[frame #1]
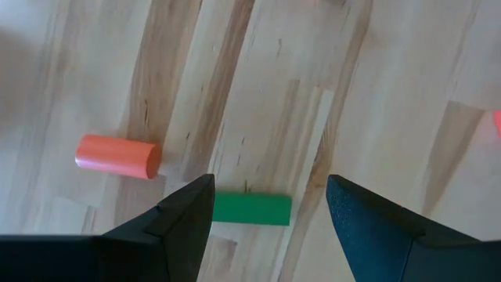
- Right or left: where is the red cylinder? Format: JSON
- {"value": "left"}
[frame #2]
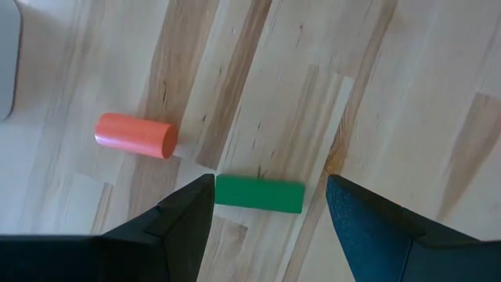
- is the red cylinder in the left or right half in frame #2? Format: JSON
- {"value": "left"}
